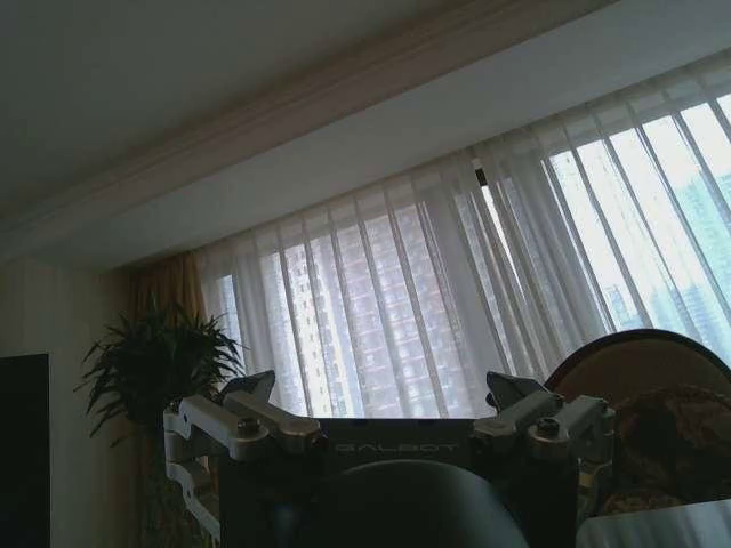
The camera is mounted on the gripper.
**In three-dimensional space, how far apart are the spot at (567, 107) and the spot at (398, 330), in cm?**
147.7

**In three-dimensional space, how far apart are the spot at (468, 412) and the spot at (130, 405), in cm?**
164.6

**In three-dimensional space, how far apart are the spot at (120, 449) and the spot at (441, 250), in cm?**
224.3

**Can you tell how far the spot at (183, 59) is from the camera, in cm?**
176.0

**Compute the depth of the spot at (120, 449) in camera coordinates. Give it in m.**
2.662

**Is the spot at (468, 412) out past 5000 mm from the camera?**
no

